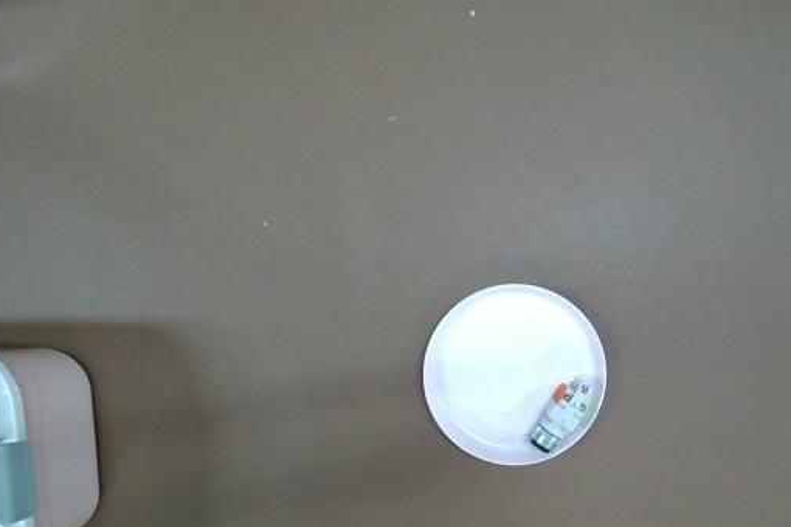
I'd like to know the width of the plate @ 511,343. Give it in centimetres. From the image, the width of the plate @ 511,343 is estimated at 18.4cm.
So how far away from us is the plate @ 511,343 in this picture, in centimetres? The camera is separated from the plate @ 511,343 by 61.7cm.
